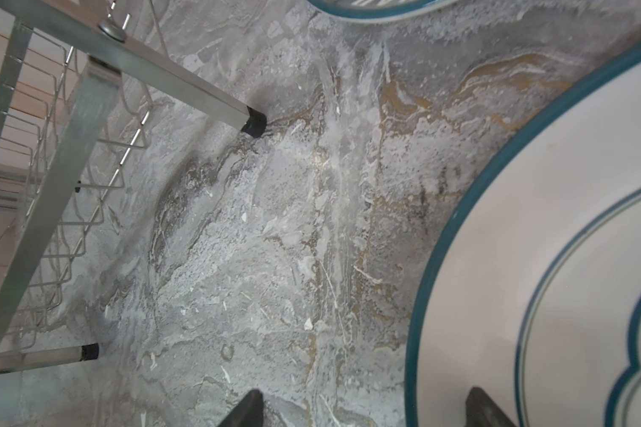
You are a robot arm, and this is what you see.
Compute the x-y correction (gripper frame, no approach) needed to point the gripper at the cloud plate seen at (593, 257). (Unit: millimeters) The alignment correction needed for the cloud plate seen at (593, 257) in the tool frame is 69 mm to the right and 46 mm up.
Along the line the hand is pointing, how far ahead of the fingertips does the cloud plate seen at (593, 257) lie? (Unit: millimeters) Along the tool axis, the cloud plate seen at (593, 257) sits beyond the tool tip by 10 mm.
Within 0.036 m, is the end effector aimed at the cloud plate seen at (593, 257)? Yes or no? No
